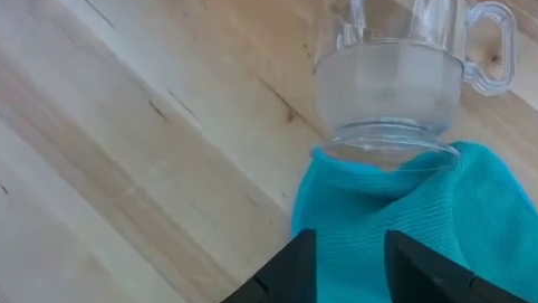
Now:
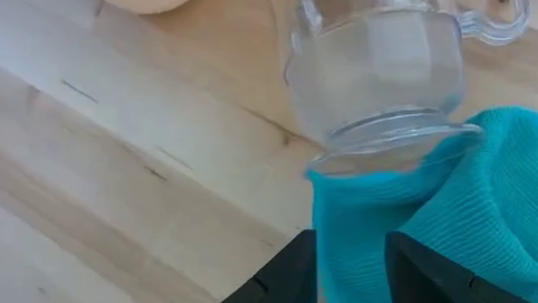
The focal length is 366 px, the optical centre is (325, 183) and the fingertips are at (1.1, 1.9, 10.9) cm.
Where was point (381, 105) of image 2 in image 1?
[390, 114]
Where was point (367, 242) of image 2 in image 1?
[340, 220]
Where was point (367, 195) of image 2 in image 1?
[354, 181]
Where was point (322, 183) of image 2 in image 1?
[319, 162]
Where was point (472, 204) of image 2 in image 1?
[436, 208]
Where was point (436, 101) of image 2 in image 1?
[432, 123]
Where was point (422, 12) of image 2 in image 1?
[444, 54]
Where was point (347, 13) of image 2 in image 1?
[389, 35]
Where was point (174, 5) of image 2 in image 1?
out of view
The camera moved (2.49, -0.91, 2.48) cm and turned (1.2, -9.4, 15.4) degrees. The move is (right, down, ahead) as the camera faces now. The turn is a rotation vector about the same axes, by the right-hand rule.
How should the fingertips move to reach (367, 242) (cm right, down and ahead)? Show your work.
In image 1: (340, 220)
Lens distortion: small
With the camera's turn undone = (340, 220) rotated by (-1.2, 9.4, -15.4) degrees = (411, 215)
Shift in x = 411 - 367 = 44 px
Pixels from centre = 411 - 325 = 86 px
Depth = (focal length × move right - pixels from centre × move ahead) / shift = (366 × 2.49 - 86 × 2.48) / 44 = (911.34 - 213.28) / 44 = 698.06 / 44 = 15.9 cm
Right of the camera = (x - centre x) × depth / focal length = (367 - 325) × 15.9 / 366 = 1.8 cm
Down from the camera = (y - centre y) × depth / focal length = (242 - 183) × 15.9 / 366 = 2.6 cm
Offset = (right, down, depth) - fingertips = (1.8, 2.6, 15.9) - (1.1, 1.9, 10.9) = (0.7, 0.7, 5.0) cm
Would the fingertips close on that exact spot? no
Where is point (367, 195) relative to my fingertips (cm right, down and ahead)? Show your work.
In image 1: (354, 181)
Lens distortion: small
With the camera's turn undone = (354, 181) rotated by (-1.2, 9.4, -15.4) degrees = (414, 173)
Shift in x = 414 - 367 = 47 px
Pixels from centre = 414 - 325 = 89 px
Depth = (focal length × move right - pixels from centre × move ahead) / shift = (366 × 2.49 - 89 × 2.48) / 47 = (911.34 - 220.72) / 47 = 690.62 / 47 = 14.7 cm
Right of the camera = (x - centre x) × depth / focal length = (367 - 325) × 14.7 / 366 = 1.7 cm
Down from the camera = (y - centre y) × depth / focal length = (195 - 183) × 14.7 / 366 = 0.5 cm
Offset = (right, down, depth) - fingertips = (1.7, 0.5, 14.7) - (1.1, 1.9, 10.9) = (0.6, -1.4, 3.8) cm
Would the fingertips close on that exact spot? no
